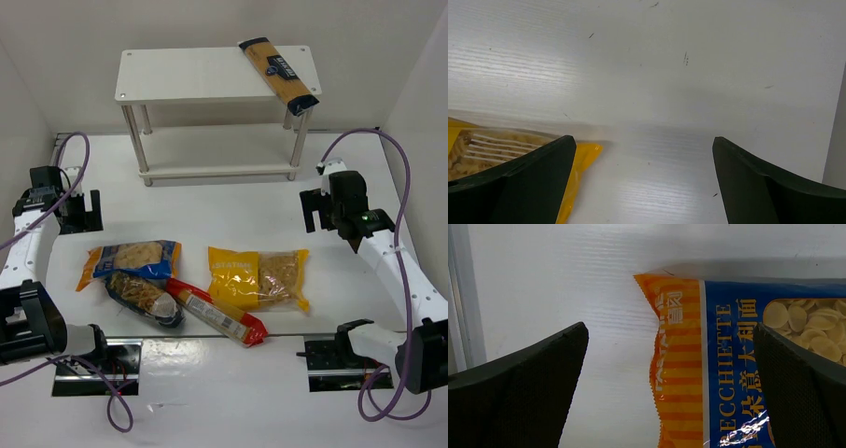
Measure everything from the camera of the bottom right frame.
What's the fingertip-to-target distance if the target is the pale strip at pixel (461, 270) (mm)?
222
